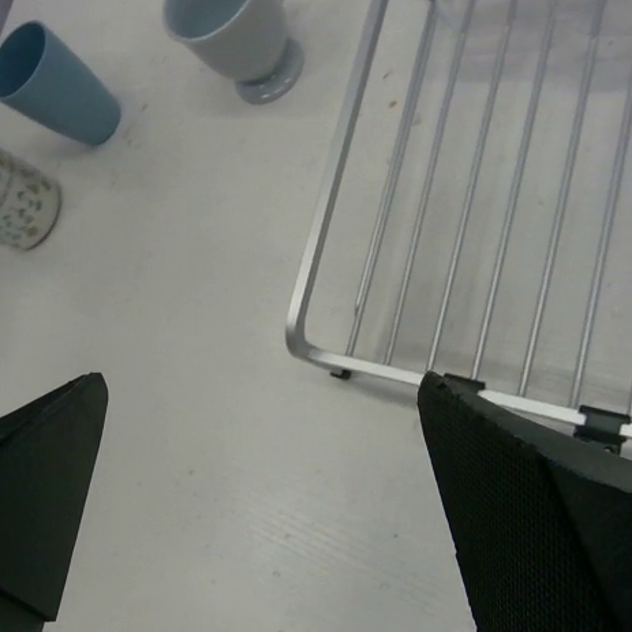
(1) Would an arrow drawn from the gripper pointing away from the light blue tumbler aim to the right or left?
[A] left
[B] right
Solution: [B]
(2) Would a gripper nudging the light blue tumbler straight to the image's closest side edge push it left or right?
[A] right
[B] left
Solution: [B]
